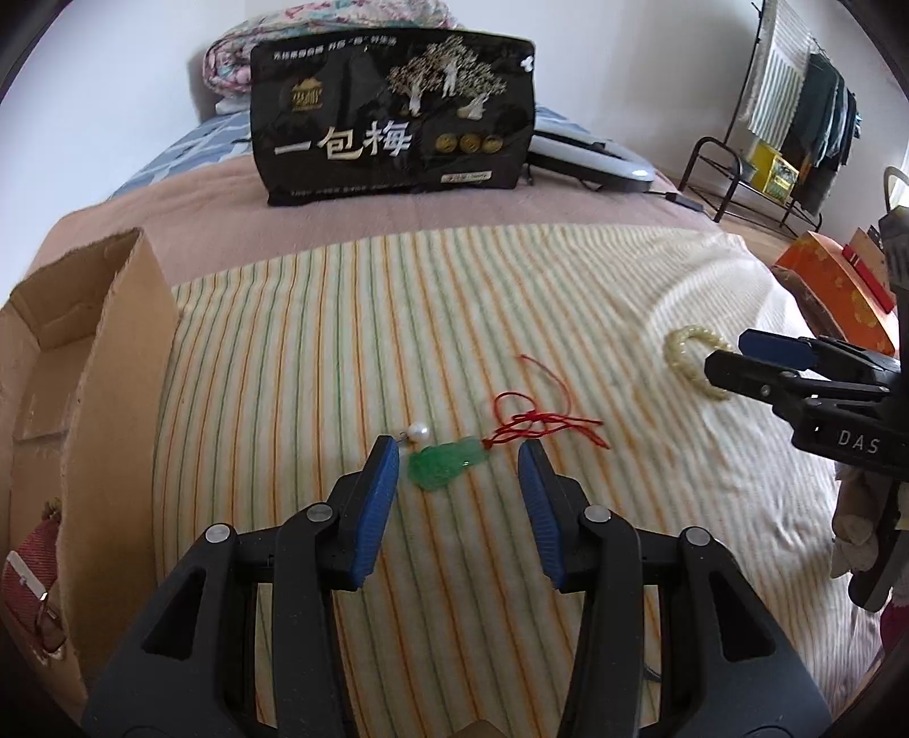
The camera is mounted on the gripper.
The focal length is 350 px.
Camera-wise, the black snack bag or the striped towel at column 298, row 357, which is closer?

striped towel

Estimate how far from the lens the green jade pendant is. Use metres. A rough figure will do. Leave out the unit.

0.13

